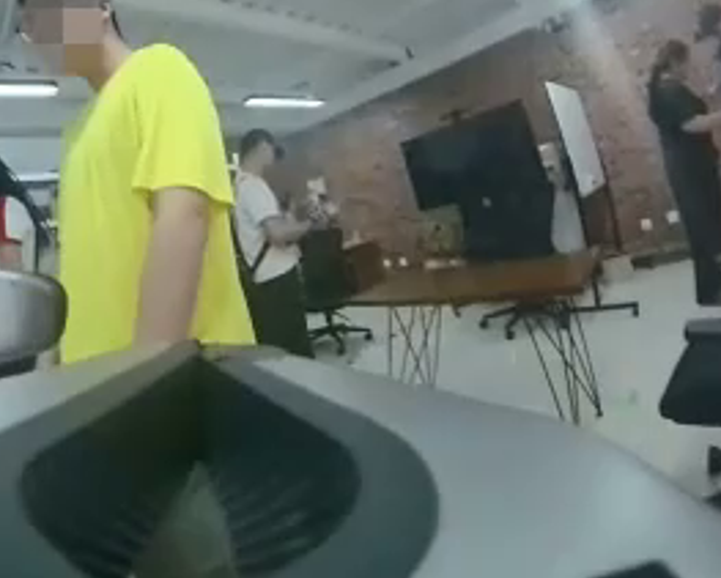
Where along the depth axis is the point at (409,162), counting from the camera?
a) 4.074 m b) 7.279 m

a

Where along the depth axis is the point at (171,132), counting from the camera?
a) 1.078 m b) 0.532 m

b

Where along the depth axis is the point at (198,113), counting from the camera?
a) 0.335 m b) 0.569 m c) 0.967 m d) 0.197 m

b

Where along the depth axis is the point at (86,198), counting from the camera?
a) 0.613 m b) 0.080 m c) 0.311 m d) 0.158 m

a

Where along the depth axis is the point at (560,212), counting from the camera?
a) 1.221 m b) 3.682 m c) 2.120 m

b

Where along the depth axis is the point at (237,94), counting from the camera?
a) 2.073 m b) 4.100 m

b

